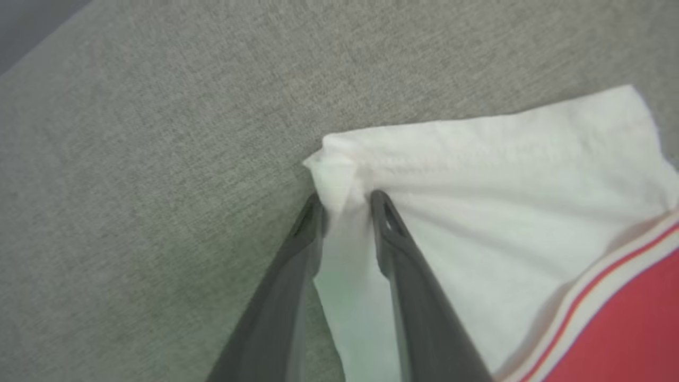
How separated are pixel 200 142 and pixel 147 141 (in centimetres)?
2.0

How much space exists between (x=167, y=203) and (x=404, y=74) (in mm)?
103

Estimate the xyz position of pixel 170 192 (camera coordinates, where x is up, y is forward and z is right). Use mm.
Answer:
(-4, 98, -65)

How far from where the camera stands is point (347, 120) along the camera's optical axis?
9.8 cm

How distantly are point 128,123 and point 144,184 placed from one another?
0.079 ft

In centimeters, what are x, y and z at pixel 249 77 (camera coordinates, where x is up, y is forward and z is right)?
(4.0, 9.6, -3.3)

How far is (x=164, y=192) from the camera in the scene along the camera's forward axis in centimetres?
9.8

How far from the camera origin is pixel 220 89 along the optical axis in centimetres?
9.6

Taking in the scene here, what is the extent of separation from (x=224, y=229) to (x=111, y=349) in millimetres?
72

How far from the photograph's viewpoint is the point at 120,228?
0.098 meters

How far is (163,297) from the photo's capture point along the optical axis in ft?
0.333

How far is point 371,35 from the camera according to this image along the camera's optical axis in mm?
97

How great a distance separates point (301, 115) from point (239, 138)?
25mm

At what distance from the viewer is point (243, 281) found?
0.103m

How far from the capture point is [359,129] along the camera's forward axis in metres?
0.098

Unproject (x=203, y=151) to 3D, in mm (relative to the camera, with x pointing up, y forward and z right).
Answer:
(12, 98, -51)

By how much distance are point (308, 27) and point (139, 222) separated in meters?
0.099

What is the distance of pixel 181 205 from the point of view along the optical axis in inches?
3.89
